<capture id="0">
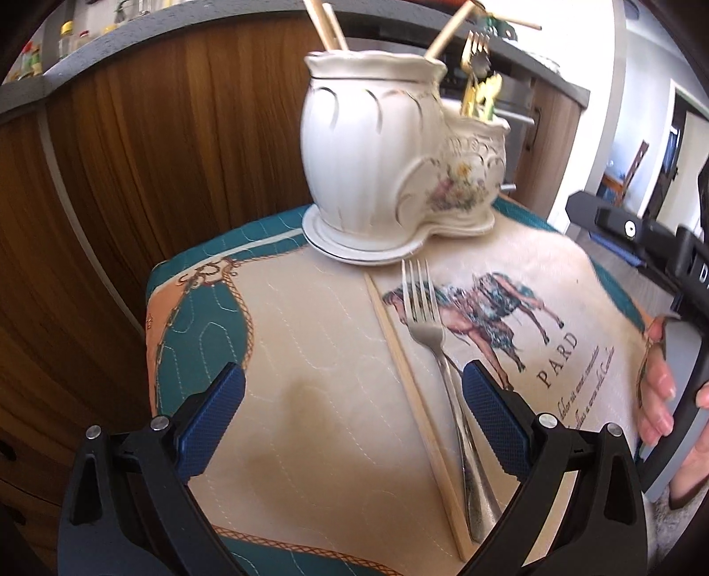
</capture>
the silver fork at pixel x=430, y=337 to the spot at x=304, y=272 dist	4.0 in
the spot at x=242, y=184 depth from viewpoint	15.6 in
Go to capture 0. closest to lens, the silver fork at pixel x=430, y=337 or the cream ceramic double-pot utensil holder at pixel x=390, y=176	the cream ceramic double-pot utensil holder
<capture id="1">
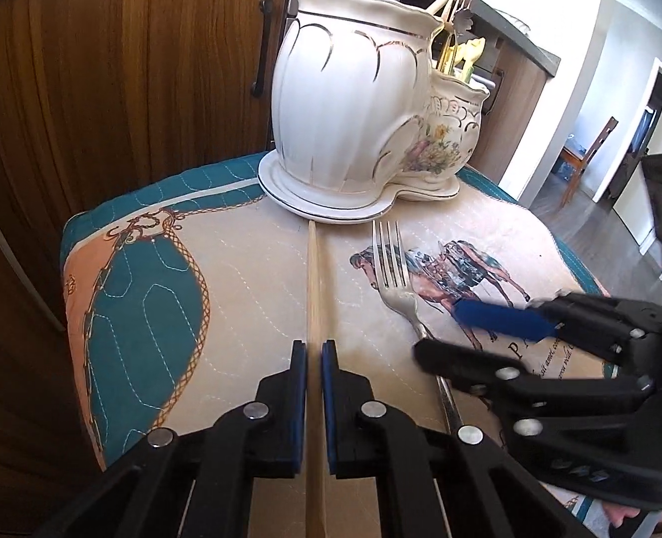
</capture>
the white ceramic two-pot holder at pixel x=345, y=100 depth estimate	5.3 in
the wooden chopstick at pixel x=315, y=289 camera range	6.4 in
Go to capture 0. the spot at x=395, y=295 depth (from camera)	7.5 in
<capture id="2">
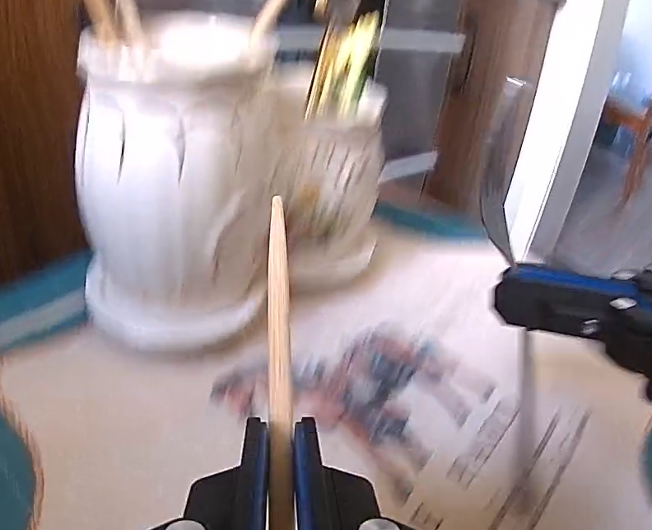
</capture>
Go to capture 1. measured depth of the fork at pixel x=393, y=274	7.6 in
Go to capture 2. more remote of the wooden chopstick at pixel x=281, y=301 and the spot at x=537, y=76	the spot at x=537, y=76
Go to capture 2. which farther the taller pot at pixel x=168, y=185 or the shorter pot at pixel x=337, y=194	the shorter pot
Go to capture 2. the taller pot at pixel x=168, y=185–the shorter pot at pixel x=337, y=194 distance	3.9 in
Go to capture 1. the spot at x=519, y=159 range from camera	39.6 in
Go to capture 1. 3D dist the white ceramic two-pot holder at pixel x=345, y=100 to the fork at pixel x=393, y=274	4.3 in
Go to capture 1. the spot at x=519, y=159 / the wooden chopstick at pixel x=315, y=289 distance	48.2 in
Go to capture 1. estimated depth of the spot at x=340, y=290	6.9 in
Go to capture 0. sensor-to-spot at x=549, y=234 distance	10.3 in
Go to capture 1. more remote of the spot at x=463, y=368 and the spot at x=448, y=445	the spot at x=463, y=368
